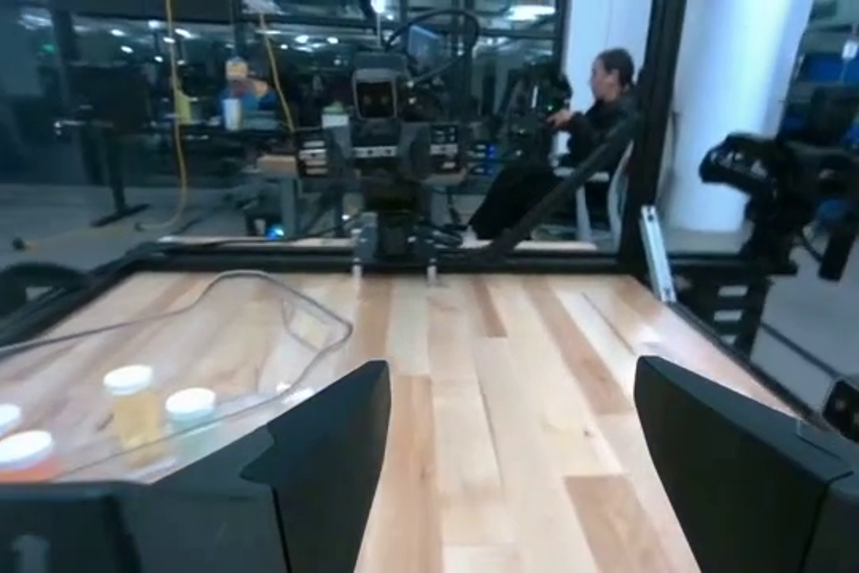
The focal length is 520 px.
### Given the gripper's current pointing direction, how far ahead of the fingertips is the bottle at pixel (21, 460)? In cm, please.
About 12.4 cm.

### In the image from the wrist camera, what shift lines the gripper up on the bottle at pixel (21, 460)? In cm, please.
Just 24.3 cm to the left and 12.0 cm down.

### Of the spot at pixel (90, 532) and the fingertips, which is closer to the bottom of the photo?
The spot at pixel (90, 532) is nearer the bottom of the photo than the fingertips.

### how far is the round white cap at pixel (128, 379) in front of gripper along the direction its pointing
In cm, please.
20.1 cm in the pointing direction.

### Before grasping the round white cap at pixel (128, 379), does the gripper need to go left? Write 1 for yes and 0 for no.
1

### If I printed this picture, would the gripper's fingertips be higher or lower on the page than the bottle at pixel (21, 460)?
The gripper's fingertips are higher in the picture.

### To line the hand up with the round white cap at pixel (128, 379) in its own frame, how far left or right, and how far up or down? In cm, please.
The in-plane displacement from the gripper axis to the round white cap at pixel (128, 379) amounts to 23.3 cm to the left and 11.5 cm down.

